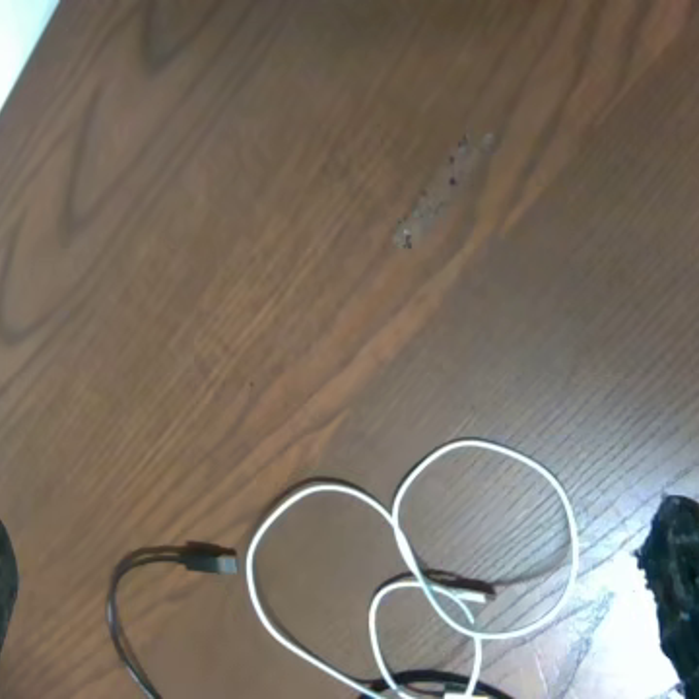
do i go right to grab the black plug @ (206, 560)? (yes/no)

no

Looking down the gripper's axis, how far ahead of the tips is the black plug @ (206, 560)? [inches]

10.8 in

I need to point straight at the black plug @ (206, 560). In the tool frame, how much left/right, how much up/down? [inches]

3.1 in to the left / 10.0 in down

